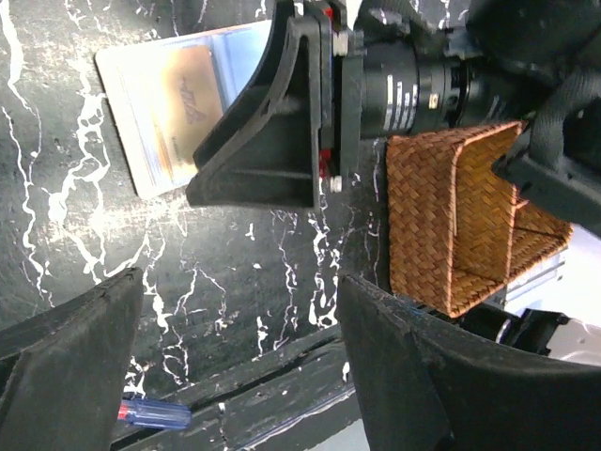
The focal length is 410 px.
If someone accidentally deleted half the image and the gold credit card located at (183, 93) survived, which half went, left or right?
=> right
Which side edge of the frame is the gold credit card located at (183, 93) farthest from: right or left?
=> right
